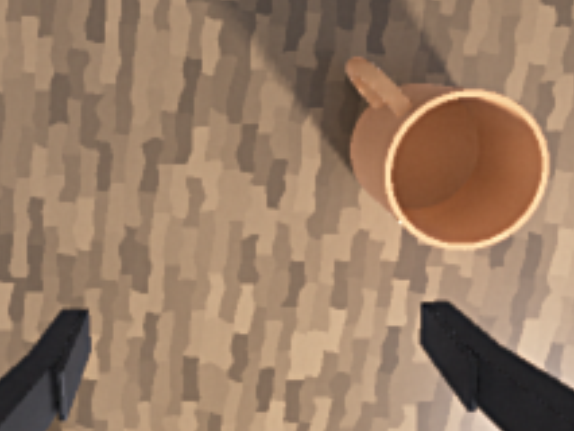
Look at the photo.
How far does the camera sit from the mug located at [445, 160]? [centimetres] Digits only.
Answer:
42.4
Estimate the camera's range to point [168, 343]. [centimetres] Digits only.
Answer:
43.7
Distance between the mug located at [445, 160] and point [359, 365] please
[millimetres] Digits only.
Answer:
151
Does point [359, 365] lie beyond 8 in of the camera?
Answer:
yep
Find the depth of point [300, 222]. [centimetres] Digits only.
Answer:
42.7
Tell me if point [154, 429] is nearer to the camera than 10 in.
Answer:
nope
